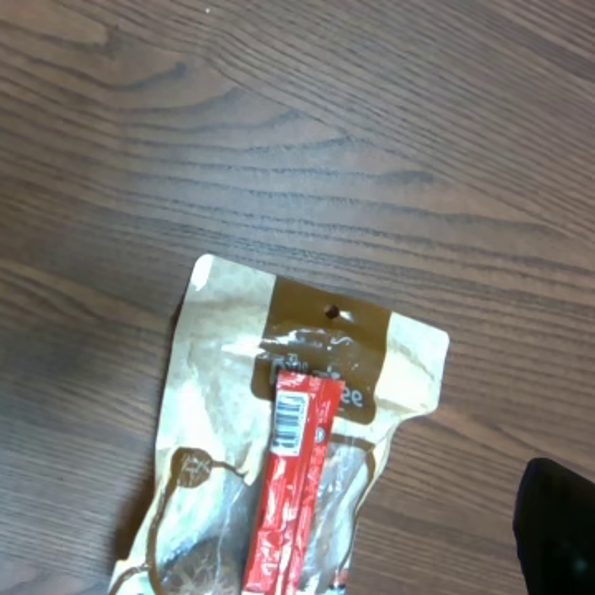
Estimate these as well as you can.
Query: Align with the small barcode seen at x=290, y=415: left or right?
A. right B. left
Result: A.
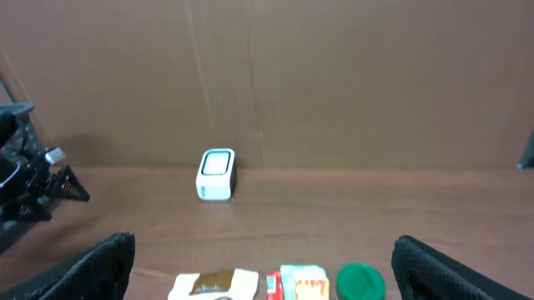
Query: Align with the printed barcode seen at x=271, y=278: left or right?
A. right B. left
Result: A.
